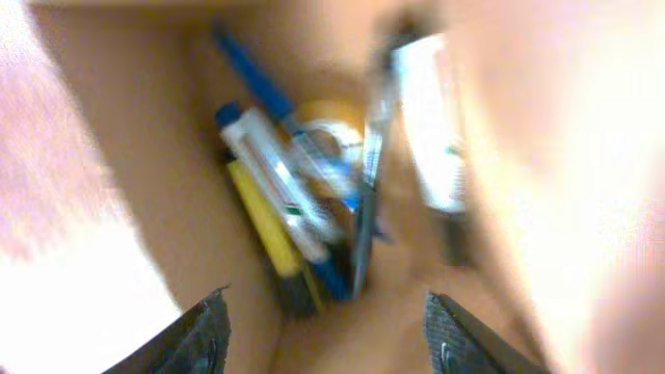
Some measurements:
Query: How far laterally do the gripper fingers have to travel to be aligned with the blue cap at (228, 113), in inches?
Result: Around 1.9 inches left.
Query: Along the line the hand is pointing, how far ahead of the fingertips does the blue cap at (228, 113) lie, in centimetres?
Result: Around 8.9 centimetres to go.
